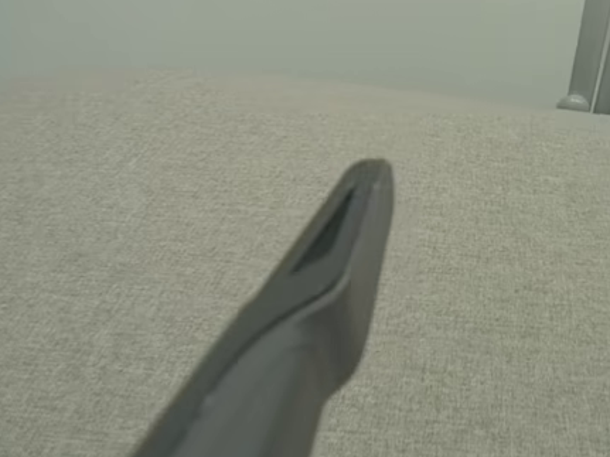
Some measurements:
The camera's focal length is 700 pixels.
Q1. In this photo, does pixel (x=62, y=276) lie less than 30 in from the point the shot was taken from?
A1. yes

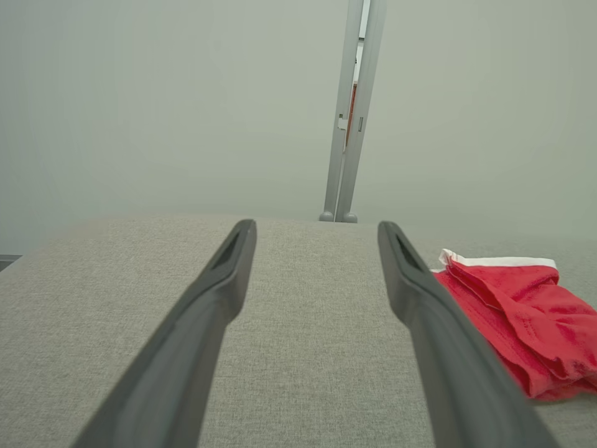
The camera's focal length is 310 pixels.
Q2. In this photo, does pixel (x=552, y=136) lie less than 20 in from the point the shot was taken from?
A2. no

